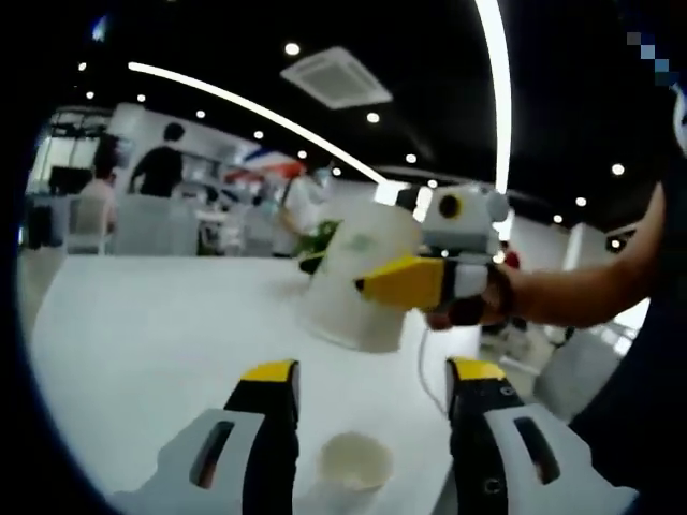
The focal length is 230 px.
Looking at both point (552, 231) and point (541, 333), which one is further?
point (552, 231)

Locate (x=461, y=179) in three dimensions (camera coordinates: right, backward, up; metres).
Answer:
(2.013, -4.386, 1.811)

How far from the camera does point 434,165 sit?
4.466 meters

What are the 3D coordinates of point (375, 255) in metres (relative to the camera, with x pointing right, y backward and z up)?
(0.004, -0.126, 0.005)

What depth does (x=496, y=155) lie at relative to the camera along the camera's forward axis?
3057 millimetres

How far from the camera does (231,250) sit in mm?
2383

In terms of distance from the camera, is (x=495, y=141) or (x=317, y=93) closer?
(x=317, y=93)

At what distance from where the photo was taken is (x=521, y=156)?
2716 mm

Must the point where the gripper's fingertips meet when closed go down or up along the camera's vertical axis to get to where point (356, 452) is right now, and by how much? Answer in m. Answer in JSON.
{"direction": "down", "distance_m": 0.139}

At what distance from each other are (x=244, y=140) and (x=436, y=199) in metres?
5.787

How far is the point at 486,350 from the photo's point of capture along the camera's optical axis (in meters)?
2.449

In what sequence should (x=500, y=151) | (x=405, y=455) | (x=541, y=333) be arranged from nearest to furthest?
(x=405, y=455) < (x=500, y=151) < (x=541, y=333)

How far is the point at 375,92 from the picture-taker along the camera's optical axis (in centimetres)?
189.6

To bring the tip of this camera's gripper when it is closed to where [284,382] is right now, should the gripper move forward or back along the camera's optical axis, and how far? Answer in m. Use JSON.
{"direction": "back", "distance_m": 0.036}

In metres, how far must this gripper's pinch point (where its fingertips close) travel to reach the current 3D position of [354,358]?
0.456

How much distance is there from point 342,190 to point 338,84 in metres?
5.048

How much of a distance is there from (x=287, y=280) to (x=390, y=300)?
0.959 meters

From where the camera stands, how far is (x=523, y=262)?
447.3 centimetres

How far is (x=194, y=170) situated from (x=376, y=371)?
5174 mm

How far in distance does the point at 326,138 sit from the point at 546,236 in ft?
18.103

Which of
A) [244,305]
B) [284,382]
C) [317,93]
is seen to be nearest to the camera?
[284,382]

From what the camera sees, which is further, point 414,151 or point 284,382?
point 414,151

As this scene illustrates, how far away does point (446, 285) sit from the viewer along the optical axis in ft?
0.437

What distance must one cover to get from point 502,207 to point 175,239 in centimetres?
120.8

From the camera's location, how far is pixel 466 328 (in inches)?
38.35

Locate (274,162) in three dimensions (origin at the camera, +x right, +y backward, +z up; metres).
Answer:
(-2.399, -5.145, 2.623)

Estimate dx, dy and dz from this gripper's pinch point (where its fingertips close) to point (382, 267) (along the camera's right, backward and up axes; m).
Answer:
(0.011, 0.005, 0.049)
